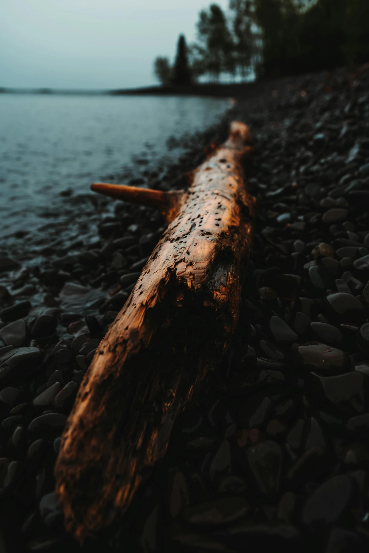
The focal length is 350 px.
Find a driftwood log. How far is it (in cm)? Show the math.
Pixel: (157, 337)
Edges: (78, 536), (247, 128)
Size in pixels = sqrt((247 - 78)^2 + (536 - 128)^2) = 442 px
Real size: about 78.9 cm
Distance from the camera = focal length * real size / size in pixels = 350 * 78.9 / 442 = 62.5 cm
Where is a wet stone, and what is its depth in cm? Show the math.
Pixel: (266, 536)
Edges: (229, 534), (300, 537)
Size in pixels = sqrt((300 - 229)^2 + (537 - 534)^2) = 71 px
Real size: about 9.5 cm
Distance from the camera = focal length * real size / size in pixels = 350 * 9.5 / 71 = 46.8 cm
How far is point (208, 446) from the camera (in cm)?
59.6
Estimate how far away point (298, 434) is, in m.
0.588
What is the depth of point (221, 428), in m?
0.627
